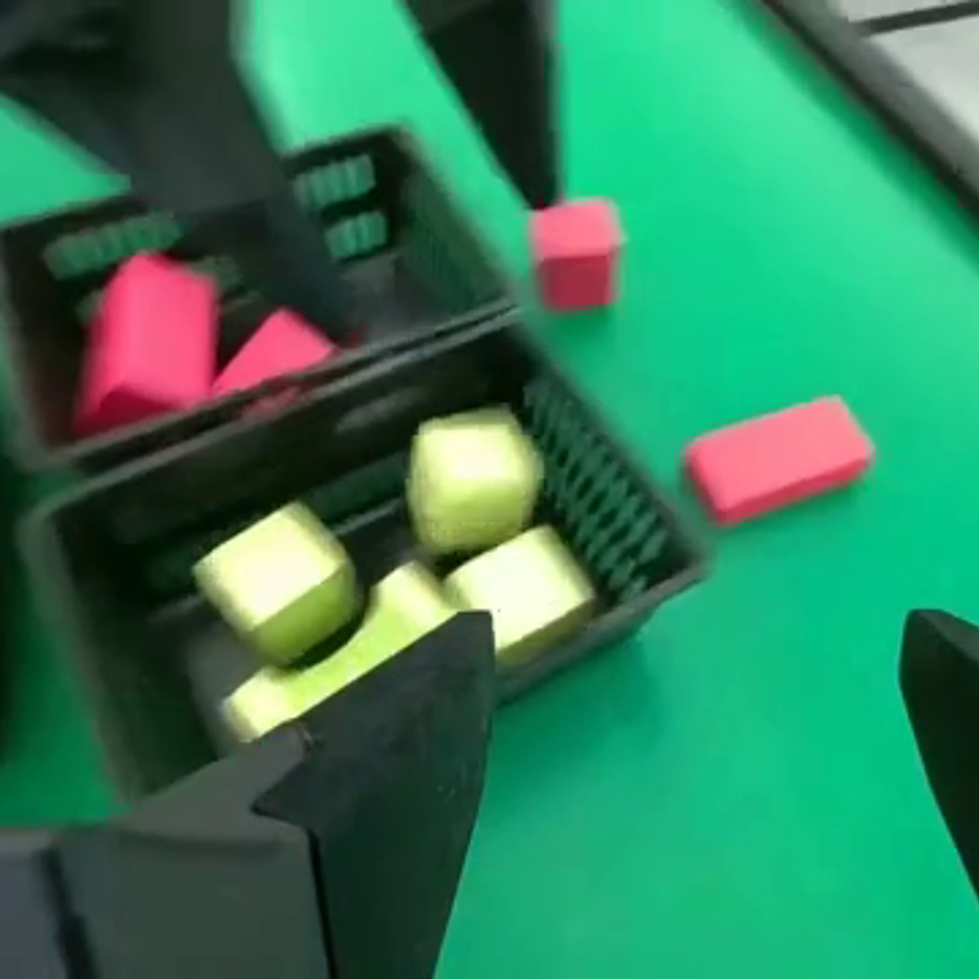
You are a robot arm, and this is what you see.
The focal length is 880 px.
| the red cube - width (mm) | 34 |
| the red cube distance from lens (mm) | 339 |
